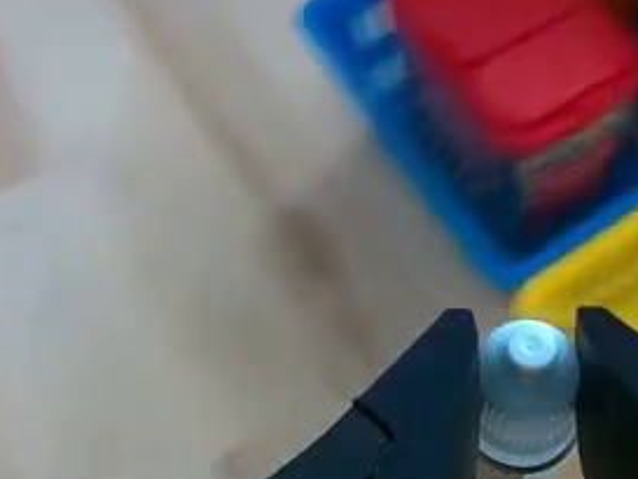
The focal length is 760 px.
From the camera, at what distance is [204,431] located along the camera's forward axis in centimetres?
24.9

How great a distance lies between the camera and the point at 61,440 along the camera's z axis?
10.14 inches

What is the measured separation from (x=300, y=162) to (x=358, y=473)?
0.226m

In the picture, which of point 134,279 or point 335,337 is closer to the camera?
point 335,337

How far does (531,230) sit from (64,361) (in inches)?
6.21

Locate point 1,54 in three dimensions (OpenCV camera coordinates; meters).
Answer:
(-0.124, -0.074, 0.331)

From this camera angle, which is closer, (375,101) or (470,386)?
(470,386)

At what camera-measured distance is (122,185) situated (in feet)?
0.962

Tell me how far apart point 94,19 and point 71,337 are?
136mm

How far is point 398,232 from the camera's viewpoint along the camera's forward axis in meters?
0.264

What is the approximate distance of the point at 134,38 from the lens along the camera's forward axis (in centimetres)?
32.2

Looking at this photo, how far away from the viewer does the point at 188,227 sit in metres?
0.281

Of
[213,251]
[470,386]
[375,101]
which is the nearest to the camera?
[470,386]

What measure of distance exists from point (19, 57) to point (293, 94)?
0.373ft

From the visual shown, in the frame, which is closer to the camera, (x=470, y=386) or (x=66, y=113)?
(x=470, y=386)

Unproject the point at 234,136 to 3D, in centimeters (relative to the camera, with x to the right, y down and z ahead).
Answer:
(-3.0, -3.8, 29.4)

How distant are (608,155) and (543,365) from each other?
128 millimetres

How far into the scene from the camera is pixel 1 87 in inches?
12.74

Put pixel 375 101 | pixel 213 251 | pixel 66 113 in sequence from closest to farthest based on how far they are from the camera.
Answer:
pixel 375 101 → pixel 213 251 → pixel 66 113

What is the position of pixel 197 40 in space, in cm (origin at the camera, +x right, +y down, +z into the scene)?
(-4.7, -7.9, 31.6)

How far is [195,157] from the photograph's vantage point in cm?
29.3

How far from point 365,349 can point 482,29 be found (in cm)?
11.1

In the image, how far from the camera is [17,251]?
0.952 feet
